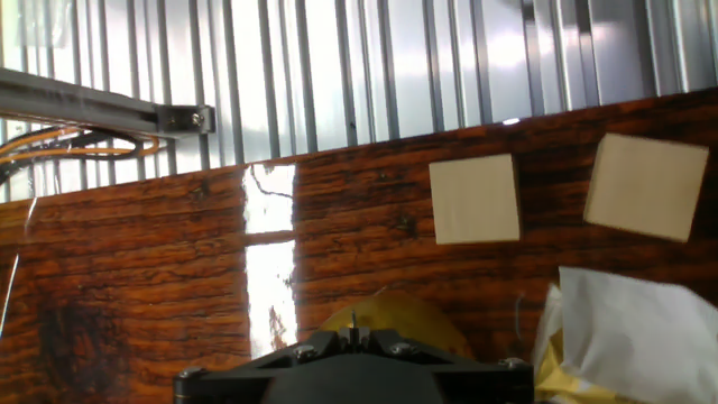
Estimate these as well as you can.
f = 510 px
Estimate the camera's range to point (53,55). 58.3 centimeters
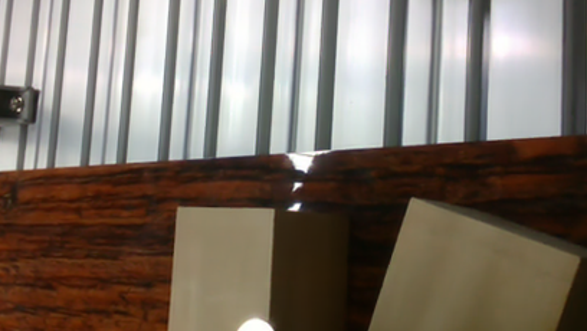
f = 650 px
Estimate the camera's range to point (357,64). 32.5 centimeters
